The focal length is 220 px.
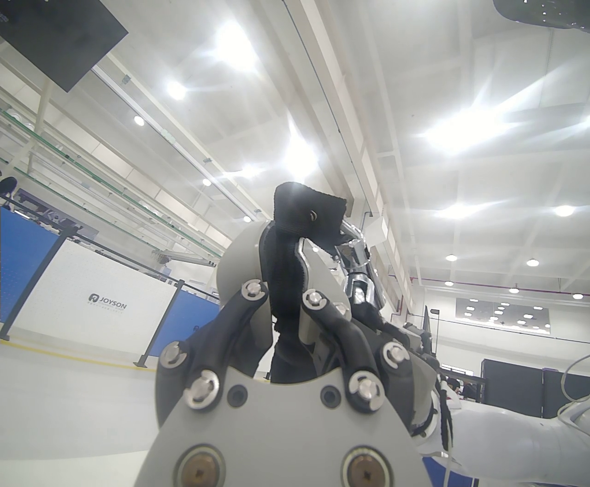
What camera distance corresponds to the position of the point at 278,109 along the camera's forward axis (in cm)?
395.7

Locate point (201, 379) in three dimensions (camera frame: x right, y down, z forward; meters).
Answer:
(-0.025, 0.040, 0.063)

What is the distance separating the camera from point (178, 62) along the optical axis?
3.483 m

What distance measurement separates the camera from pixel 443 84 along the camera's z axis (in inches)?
123.62

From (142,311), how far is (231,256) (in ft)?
10.870

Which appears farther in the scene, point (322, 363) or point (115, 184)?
point (115, 184)

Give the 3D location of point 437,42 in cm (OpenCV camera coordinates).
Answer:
(205.3, -272.7, 273.7)

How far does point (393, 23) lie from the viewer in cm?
274.1

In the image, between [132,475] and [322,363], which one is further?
[132,475]

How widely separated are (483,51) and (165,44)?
183.02 inches

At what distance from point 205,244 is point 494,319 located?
9317 millimetres

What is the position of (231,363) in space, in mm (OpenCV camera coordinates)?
(-19, 42, 76)

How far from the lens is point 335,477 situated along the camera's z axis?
0.048 metres

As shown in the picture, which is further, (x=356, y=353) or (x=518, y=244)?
(x=518, y=244)

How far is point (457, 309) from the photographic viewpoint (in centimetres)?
722.3

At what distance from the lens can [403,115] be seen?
376.5cm

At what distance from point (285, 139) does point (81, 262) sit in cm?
382.0

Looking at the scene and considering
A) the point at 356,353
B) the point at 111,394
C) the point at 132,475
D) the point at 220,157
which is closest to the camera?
the point at 356,353

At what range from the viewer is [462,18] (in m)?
2.402

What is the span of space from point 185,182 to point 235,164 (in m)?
1.483

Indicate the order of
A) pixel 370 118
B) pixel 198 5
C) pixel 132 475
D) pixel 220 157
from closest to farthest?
1. pixel 132 475
2. pixel 198 5
3. pixel 370 118
4. pixel 220 157

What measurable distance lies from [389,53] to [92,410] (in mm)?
5226

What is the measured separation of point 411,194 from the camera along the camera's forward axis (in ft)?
16.823
